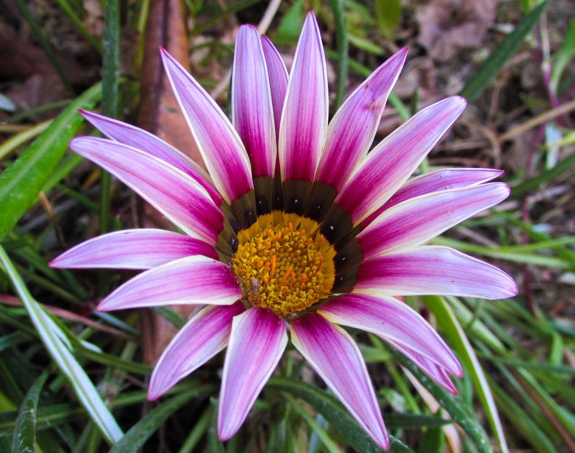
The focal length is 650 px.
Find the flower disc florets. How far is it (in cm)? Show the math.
Location: (284, 265)
Opposite edges: (250, 227), (317, 301)
Apparent size = √((317 − 250)² + (301 − 227)²) = 100 px
Real size ≈ 1.9 cm
Distance = focal length × real size / apparent size = 650 × 1.9 / 100 = 12.3 cm
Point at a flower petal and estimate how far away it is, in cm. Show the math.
Location: (304, 107)
Opposite edges: (289, 195), (312, 14)
Apparent size = √((312 − 289)² + (195 − 14)²) = 182 px
Real size ≈ 3.0 cm
Distance = focal length × real size / apparent size = 650 × 3.0 / 182 = 10.7 cm
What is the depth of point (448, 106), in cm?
10.4
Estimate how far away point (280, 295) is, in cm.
12.2
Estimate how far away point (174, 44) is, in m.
0.16
